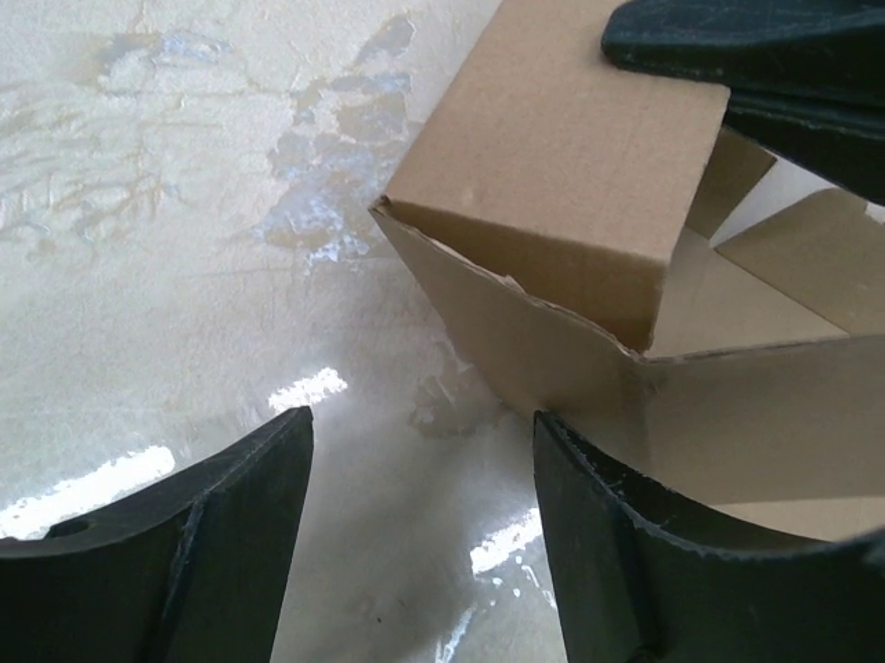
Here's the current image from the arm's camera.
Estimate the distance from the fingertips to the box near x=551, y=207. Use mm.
72

